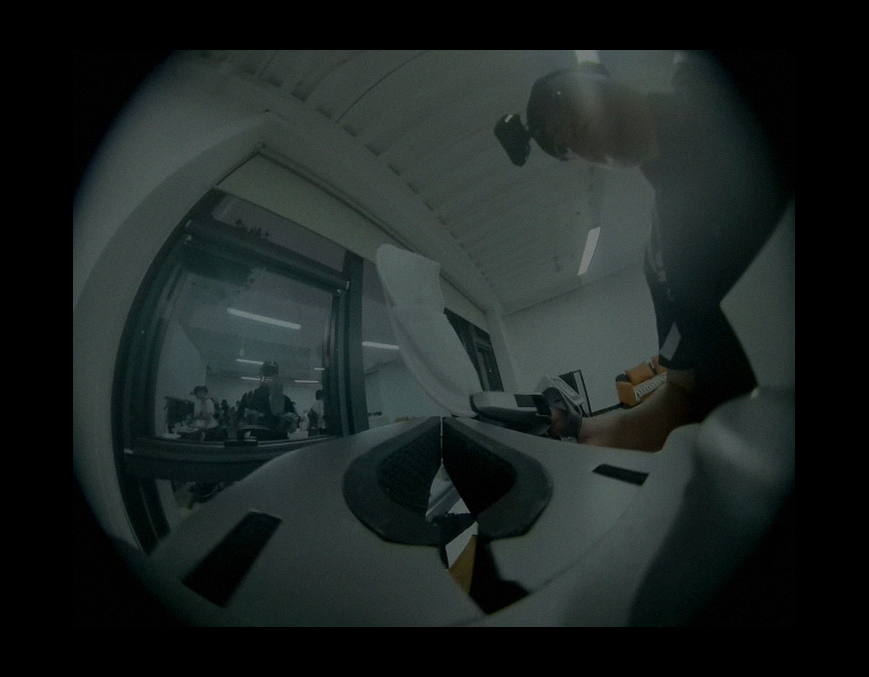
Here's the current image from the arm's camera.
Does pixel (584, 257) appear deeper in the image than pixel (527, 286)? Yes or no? No.
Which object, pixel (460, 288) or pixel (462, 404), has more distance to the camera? Pixel (460, 288).
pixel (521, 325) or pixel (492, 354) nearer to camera Pixel (492, 354).
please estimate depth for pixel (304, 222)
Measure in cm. 65 centimeters.
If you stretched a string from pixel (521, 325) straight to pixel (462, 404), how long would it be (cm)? 387 centimeters.
